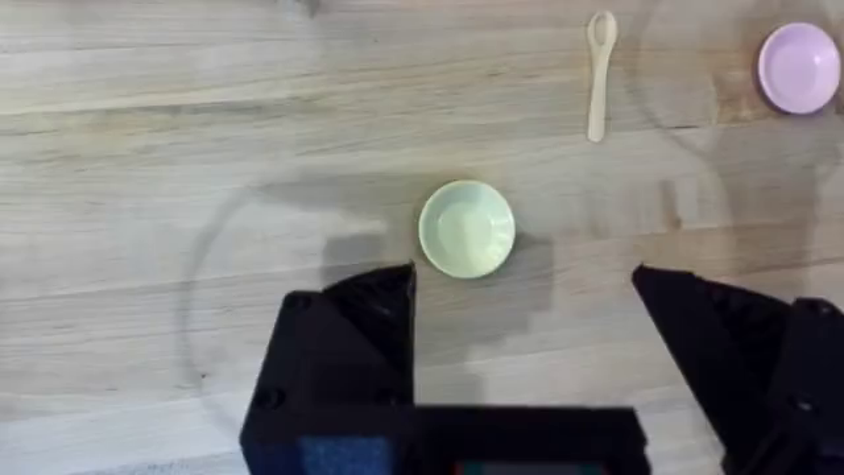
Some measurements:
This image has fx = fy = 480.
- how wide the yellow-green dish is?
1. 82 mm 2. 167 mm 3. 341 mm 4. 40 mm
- 1
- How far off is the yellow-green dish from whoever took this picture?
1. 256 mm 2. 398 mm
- 2
